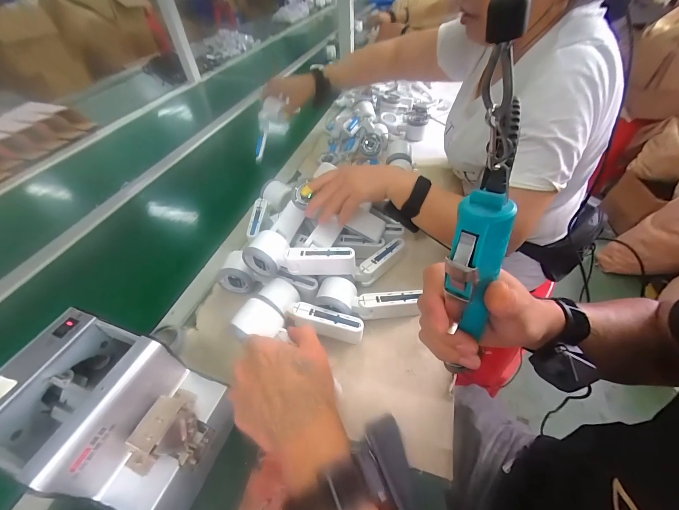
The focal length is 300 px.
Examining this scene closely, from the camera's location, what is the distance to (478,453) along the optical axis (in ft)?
1.440

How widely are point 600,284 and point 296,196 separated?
1531mm

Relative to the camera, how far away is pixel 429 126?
788 millimetres

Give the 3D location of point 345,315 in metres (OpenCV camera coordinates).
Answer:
(0.009, 0.085, 0.413)

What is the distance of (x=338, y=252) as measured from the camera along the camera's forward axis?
1.395 feet

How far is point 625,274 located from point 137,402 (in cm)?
176.3

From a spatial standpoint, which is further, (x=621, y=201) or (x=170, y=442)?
(x=621, y=201)

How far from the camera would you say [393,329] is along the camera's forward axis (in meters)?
0.439

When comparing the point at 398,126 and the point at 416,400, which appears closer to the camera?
the point at 416,400

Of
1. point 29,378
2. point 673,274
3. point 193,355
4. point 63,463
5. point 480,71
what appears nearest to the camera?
point 63,463

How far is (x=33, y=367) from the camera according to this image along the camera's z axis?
0.884 ft

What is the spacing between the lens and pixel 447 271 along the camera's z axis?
20.1 cm

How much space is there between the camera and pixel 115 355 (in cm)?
33.0

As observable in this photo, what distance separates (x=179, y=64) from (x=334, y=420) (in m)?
1.469

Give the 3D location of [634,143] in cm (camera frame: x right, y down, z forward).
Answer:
(152.8, -57.9, 153.1)

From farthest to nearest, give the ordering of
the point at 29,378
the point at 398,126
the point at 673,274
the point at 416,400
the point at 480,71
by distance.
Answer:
the point at 673,274 > the point at 398,126 > the point at 480,71 > the point at 416,400 > the point at 29,378

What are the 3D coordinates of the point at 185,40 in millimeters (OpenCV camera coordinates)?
(-576, -799, 1101)

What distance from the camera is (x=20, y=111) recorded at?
3.004 feet

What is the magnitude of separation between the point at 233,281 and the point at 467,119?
0.531 metres

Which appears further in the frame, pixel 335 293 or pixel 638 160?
pixel 638 160

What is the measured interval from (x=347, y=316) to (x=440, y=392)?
153mm

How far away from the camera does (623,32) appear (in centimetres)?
43.9

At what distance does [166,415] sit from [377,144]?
25.63 inches
